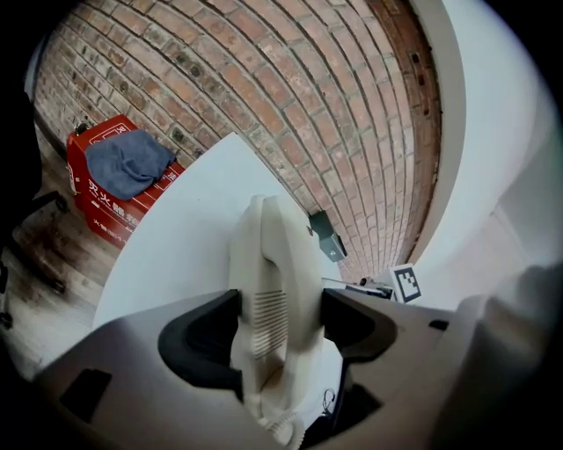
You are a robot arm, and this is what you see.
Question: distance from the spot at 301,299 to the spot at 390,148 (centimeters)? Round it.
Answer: 58 centimeters.

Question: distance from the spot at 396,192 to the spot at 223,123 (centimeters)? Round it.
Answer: 76 centimeters.

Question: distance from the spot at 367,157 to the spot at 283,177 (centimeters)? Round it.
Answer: 31 centimeters.

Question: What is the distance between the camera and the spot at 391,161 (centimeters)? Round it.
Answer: 40 centimeters.

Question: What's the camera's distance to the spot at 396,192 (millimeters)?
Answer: 517 millimeters.

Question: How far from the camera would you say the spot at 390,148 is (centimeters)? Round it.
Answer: 37 centimeters.

